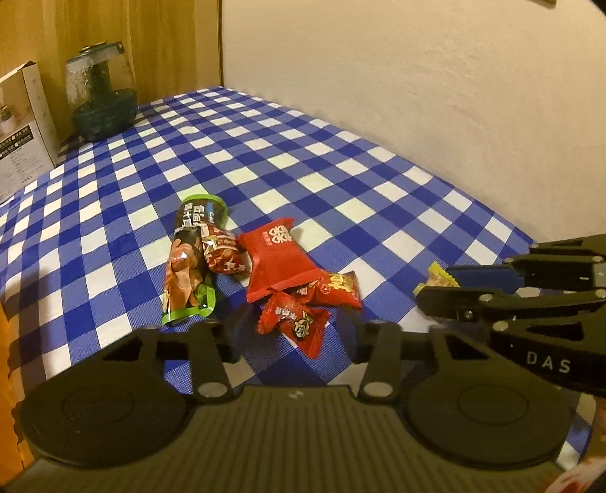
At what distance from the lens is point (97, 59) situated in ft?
0.96

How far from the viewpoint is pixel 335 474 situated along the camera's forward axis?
1.44 inches

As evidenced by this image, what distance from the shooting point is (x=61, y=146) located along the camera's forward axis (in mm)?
382

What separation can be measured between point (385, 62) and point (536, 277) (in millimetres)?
296

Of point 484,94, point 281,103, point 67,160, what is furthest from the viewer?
point 281,103

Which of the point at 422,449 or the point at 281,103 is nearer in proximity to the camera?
the point at 422,449

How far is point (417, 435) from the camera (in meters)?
0.04

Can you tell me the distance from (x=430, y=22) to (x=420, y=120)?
0.410ft

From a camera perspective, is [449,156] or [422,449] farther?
[449,156]

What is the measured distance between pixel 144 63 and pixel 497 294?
65.3cm

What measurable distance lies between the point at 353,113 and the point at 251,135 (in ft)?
0.48

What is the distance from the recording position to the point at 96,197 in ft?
0.87

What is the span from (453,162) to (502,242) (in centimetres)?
11.2

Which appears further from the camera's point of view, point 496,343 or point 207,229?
point 207,229

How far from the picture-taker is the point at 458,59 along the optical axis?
0.22 metres

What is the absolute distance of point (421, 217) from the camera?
0.820 ft

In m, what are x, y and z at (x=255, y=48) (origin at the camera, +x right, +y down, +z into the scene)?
(-0.076, -0.370, 0.453)

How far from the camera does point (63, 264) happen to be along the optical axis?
0.635ft

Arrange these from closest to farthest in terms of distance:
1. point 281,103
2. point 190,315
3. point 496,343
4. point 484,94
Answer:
point 496,343 → point 190,315 → point 484,94 → point 281,103

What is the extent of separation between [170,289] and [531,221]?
34.8cm

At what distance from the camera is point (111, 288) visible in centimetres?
18.2

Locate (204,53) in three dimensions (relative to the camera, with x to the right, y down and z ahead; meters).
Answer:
(-0.202, -0.417, 0.510)

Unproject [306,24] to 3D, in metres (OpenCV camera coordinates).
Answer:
(0.018, -0.329, 0.342)
